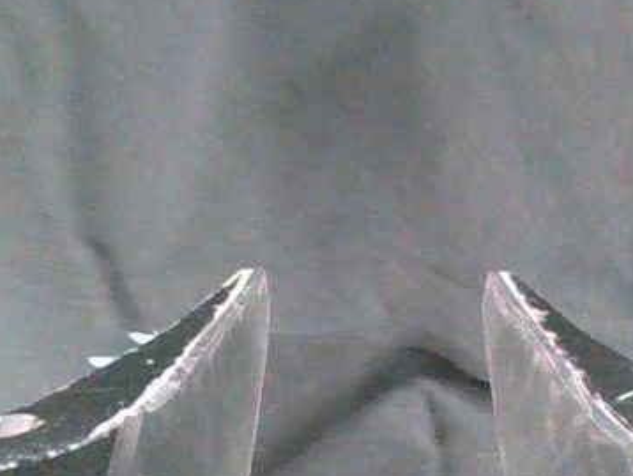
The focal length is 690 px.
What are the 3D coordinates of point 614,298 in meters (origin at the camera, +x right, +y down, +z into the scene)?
(0.103, 0.020, 0.222)

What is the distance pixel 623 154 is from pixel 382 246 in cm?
8.5

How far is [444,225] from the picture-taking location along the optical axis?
0.224m

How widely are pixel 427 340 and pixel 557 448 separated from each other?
0.136 metres

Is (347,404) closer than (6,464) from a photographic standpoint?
No

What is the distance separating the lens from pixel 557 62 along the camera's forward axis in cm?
21.6

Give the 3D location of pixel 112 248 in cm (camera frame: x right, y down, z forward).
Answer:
(-7.2, 0.3, 24.4)

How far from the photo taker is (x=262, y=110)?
0.750 ft

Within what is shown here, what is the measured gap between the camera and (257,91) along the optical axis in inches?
9.00

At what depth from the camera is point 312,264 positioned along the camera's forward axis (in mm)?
231

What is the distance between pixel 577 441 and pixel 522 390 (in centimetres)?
2.9

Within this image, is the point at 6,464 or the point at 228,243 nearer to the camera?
the point at 6,464

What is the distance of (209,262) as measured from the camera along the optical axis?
23.7cm

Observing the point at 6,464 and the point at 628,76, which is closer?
the point at 6,464

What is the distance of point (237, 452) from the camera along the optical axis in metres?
0.117

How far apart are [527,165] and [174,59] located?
0.405ft

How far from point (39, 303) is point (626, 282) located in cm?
20.9

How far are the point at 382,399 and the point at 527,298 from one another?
0.123 m

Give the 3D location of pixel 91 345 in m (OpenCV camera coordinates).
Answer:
(-0.082, 0.039, 0.251)

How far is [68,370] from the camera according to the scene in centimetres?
25.3

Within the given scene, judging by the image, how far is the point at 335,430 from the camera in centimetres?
23.8
